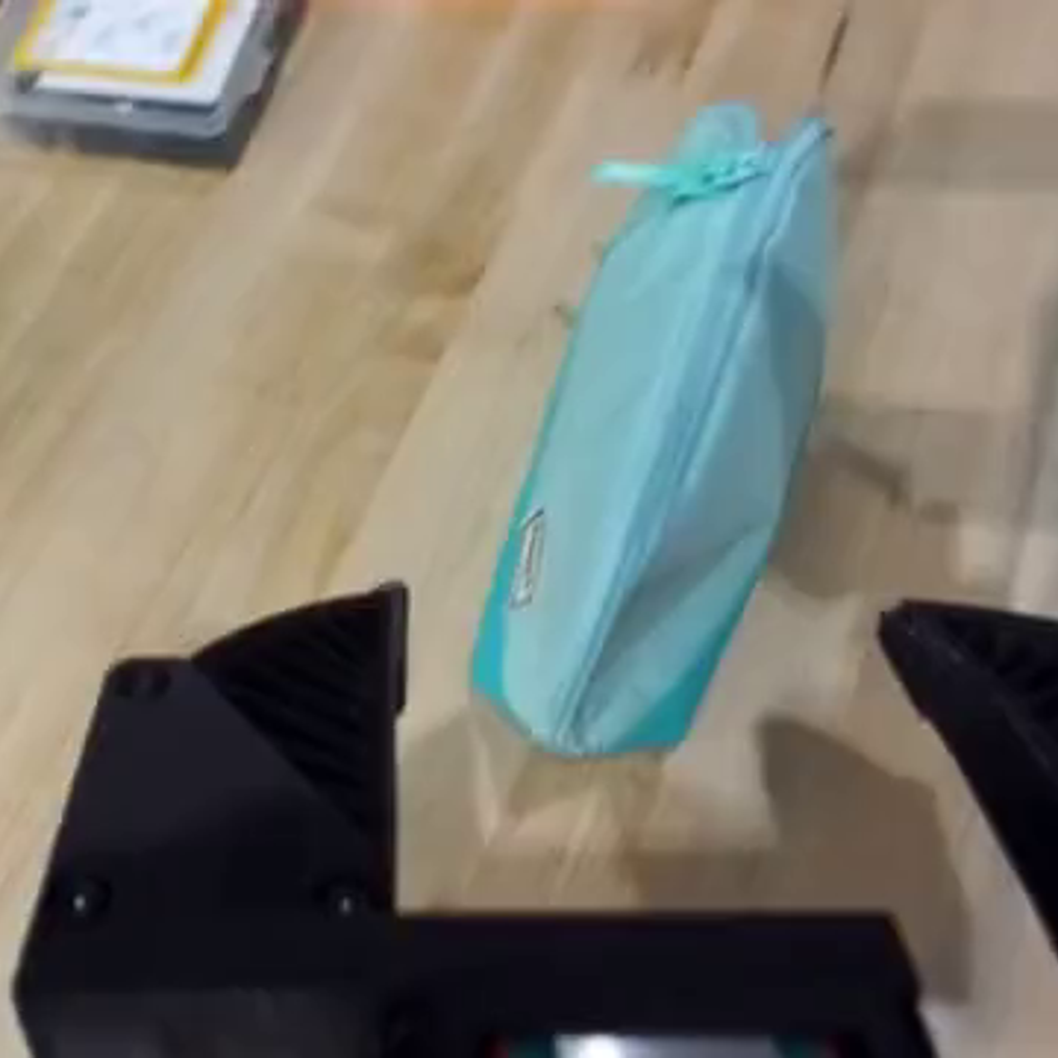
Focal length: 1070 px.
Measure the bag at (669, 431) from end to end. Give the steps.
Actual size ≈ 22.9 cm
Edge pixels: (586, 753), (752, 113)
Size in the image = √((752 − 586)² + (753 − 113)²) = 661 px
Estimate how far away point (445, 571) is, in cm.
40.2
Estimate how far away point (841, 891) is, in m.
0.340
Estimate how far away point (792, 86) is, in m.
0.480
